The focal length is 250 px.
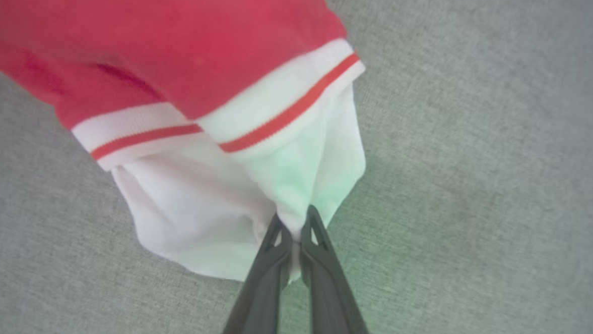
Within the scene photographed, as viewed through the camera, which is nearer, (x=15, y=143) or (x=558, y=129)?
(x=15, y=143)

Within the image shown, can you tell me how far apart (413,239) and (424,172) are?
0.104ft

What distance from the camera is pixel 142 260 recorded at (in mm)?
107

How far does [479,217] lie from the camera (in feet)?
0.40

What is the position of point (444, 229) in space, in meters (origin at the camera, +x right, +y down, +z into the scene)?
(0.070, 0.030, 0.120)

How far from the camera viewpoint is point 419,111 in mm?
116

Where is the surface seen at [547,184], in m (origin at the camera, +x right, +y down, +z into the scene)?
(0.127, 0.009, 0.127)

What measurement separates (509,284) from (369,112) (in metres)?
0.11

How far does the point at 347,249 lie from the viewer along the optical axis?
4.52 inches

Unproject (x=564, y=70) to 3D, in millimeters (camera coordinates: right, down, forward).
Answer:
(140, -50, 128)

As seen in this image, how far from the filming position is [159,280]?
0.11 meters

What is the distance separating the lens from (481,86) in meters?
0.12

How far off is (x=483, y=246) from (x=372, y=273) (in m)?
0.06

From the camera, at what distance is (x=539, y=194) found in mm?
126

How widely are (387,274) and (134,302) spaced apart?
116 millimetres

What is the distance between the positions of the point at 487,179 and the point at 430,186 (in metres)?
0.03

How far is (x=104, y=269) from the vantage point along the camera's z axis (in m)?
0.11

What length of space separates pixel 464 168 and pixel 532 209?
1.76 inches

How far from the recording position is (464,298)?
123 mm

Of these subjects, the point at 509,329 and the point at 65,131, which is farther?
the point at 509,329
